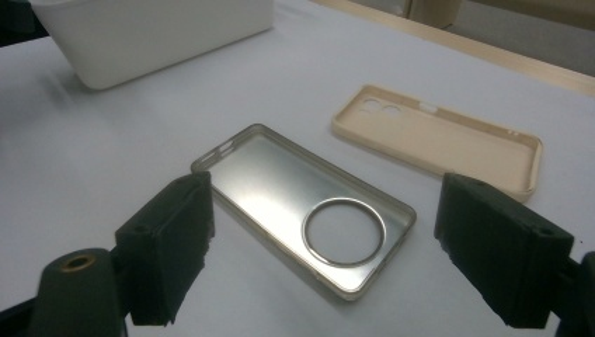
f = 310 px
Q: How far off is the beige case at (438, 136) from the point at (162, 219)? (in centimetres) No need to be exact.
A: Close to 26 centimetres.
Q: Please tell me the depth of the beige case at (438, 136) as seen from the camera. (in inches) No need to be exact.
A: I'd say 11 inches.
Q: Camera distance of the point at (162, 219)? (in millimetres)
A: The point at (162, 219) sits about 67 millimetres away.
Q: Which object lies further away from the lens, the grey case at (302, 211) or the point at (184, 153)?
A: My answer is the point at (184, 153).
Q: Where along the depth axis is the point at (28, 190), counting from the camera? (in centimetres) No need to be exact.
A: Roughly 25 centimetres from the viewpoint.
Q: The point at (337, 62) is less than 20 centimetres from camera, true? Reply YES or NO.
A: NO.
